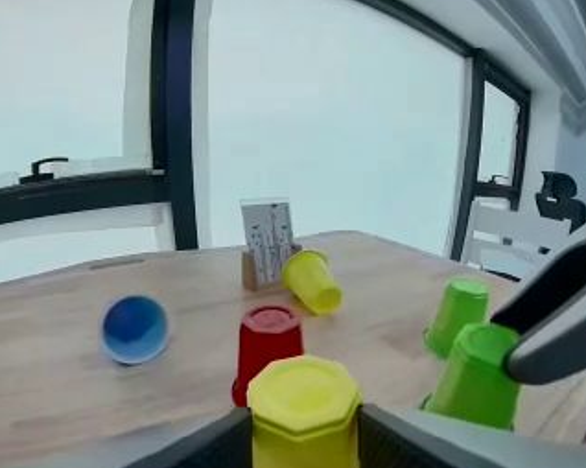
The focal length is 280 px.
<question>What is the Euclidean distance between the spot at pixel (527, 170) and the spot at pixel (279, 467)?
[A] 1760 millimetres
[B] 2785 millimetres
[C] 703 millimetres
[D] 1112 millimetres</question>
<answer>B</answer>
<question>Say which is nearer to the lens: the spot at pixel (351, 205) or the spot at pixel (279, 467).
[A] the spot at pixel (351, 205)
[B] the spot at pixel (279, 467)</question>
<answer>B</answer>
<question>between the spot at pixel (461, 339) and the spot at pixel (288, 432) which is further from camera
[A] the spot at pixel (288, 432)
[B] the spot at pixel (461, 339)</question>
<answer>B</answer>
